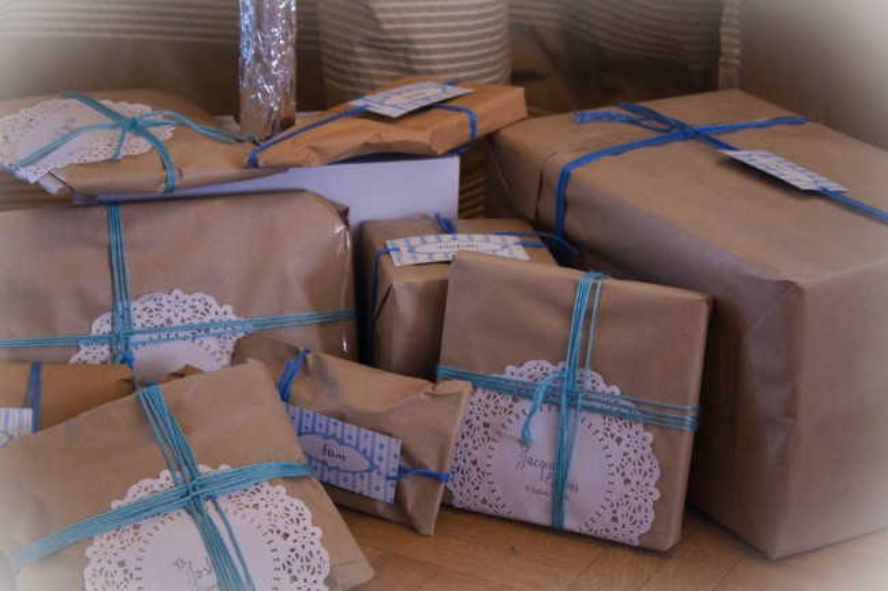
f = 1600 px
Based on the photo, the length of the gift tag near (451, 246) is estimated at 8.3 cm.
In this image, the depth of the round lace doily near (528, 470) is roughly 94.4 cm.
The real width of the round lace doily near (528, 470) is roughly 12.1 cm.
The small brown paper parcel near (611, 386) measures 18.4 cm across.
